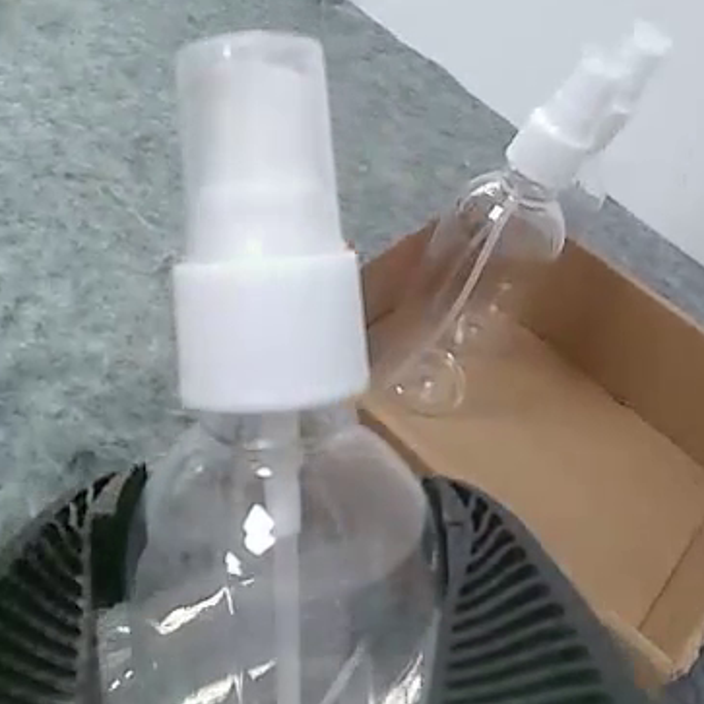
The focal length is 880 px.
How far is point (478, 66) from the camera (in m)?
0.530
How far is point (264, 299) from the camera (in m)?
0.099
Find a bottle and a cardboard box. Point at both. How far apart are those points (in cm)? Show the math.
Bottle: at (497, 239), depth ≈ 31.0 cm
Cardboard box: at (627, 433), depth ≈ 35.3 cm
Offset across the image ≈ 9.7 cm
Depth offset = 35.3 - 31.0 = 4.3 cm
Distance = sqrt(offset across the image^2 + depth offset^2) = sqrt(9.7^2 + 4.3^2) = 10.6 cm
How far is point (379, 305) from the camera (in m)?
0.358
